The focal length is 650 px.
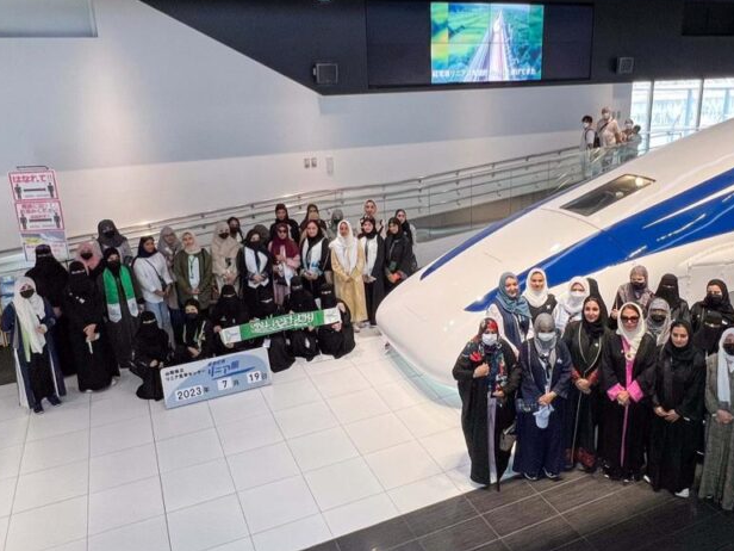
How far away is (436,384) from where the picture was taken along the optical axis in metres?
6.59

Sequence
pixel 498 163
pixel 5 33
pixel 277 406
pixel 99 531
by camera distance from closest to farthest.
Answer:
pixel 99 531
pixel 277 406
pixel 5 33
pixel 498 163

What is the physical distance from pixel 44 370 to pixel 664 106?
12969 mm

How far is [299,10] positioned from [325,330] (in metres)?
5.05

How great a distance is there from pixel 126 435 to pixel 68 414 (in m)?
0.87

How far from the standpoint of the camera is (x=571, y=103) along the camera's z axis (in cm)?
1195

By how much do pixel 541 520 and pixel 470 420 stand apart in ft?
2.81

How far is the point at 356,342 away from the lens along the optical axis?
7817 millimetres

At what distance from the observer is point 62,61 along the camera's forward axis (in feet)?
28.5

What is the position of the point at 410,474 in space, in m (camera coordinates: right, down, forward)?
(0.36, 1.59, 5.20)

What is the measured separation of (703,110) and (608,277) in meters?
10.5

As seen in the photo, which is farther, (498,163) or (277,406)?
(498,163)

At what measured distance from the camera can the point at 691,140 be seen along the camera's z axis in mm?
7317

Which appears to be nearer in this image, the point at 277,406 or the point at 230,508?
the point at 230,508

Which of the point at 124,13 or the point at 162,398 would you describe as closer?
the point at 162,398

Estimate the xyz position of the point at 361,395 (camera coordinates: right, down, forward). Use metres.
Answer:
(-0.04, 1.20, 6.55)

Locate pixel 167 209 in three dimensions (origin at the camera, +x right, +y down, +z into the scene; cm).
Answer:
(-285, -96, 965)

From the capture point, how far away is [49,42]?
857cm

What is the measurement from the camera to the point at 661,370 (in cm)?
438

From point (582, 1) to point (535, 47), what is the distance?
123 cm

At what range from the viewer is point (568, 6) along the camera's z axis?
36.5 ft

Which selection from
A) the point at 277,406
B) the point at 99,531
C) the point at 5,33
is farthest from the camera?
the point at 5,33

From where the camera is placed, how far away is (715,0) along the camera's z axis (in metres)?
12.4
